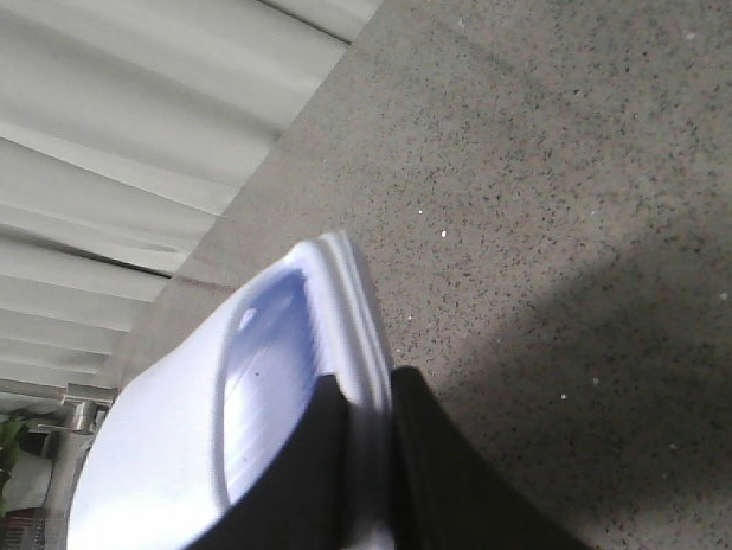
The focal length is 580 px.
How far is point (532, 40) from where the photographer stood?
0.362m

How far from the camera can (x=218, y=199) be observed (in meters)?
0.845

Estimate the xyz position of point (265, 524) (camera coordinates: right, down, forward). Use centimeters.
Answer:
(-1.1, 2.8, 6.8)

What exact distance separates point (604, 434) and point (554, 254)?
0.094 meters

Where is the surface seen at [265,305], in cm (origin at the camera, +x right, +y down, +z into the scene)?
(-3.0, 0.9, 17.3)

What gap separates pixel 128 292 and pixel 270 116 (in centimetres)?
55.2

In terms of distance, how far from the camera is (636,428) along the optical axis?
243 mm

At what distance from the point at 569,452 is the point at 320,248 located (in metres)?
0.190

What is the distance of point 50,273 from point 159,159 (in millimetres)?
413

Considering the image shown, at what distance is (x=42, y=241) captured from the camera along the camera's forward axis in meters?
0.974

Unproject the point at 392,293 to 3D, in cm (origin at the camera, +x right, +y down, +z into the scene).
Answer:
(2.0, 1.3, 42.5)

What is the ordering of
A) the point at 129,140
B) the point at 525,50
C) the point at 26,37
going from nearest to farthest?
the point at 525,50 < the point at 26,37 < the point at 129,140

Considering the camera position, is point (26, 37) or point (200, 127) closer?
point (26, 37)

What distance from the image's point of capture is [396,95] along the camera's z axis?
50.0cm

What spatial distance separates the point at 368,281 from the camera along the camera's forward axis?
12.8cm

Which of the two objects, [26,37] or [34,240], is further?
[34,240]

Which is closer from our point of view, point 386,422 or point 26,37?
point 386,422

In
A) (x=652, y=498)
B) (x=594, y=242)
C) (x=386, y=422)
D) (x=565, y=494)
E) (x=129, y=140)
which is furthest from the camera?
(x=129, y=140)

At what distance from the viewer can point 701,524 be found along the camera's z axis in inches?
8.39

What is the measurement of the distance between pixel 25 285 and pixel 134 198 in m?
0.378

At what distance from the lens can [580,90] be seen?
317 mm

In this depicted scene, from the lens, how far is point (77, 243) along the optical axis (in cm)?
96.1
